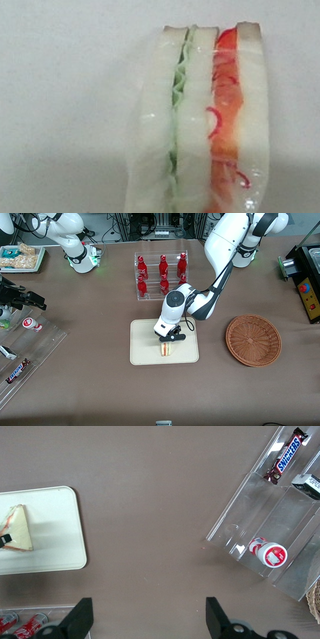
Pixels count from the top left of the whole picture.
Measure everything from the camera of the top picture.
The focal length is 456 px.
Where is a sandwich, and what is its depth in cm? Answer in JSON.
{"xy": [199, 169], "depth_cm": 14.5}
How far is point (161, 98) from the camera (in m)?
0.163
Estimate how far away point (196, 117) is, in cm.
15.6
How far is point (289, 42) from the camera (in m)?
0.222
